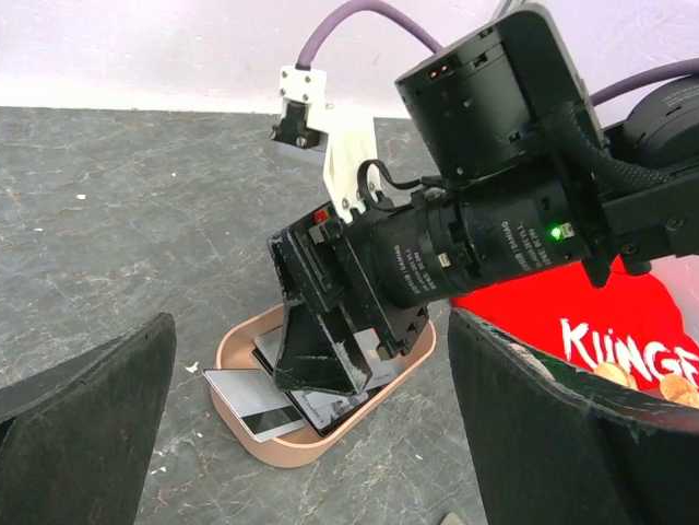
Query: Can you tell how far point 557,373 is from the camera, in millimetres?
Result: 95
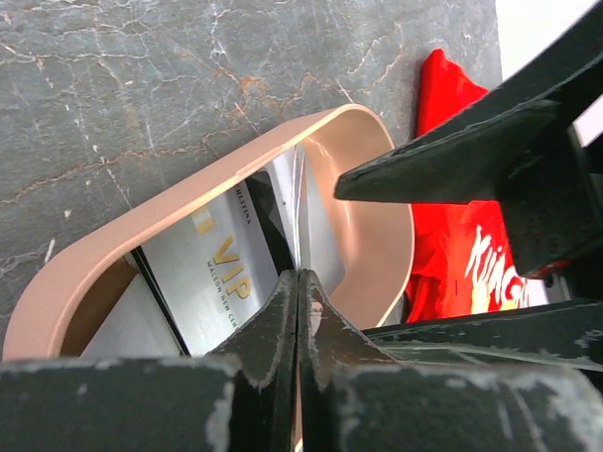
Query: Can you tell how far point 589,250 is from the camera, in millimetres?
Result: 149
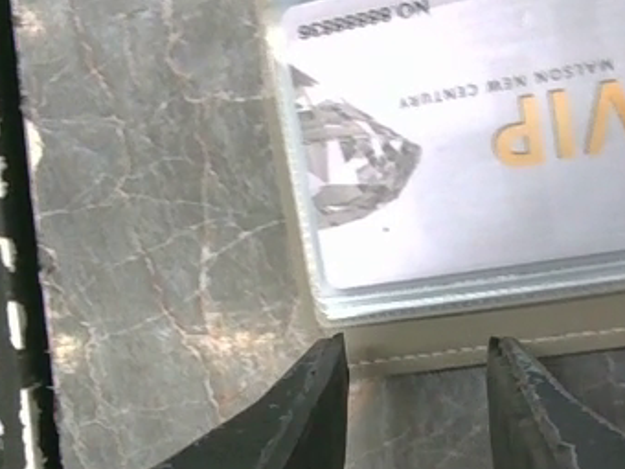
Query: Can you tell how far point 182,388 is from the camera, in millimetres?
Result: 180
